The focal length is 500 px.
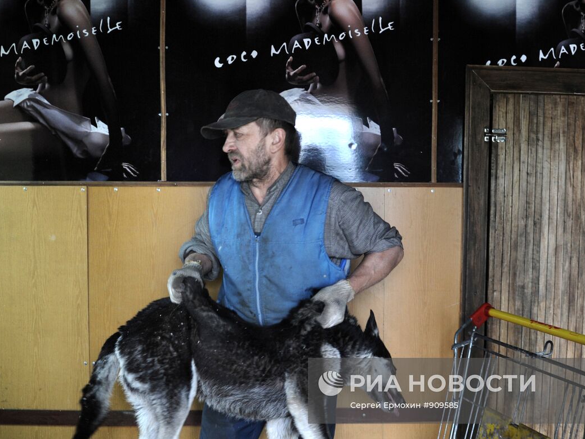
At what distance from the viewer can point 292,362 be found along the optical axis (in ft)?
7.38

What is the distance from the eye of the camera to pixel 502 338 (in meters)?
2.57

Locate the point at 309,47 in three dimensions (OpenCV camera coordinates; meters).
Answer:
(0.09, -0.86, 2.47)

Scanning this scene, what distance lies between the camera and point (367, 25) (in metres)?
2.47

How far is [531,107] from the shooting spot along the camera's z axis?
251 centimetres

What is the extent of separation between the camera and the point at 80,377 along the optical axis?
8.38 feet

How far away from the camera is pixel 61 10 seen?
251cm

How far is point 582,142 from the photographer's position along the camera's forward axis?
2531mm

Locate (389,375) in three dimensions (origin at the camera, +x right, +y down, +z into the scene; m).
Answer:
(0.47, 0.75, 2.39)

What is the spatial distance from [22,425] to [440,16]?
9.72ft

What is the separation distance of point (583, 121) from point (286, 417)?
82.9 inches

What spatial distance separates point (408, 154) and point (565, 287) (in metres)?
1.08

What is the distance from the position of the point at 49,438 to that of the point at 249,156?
1.76 metres

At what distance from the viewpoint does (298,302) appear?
7.41 ft

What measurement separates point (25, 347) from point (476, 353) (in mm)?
2290

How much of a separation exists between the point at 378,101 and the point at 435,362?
1.36 meters

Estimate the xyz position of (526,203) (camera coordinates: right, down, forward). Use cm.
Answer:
(120, -8, 252)

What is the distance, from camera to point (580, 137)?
2.53 metres
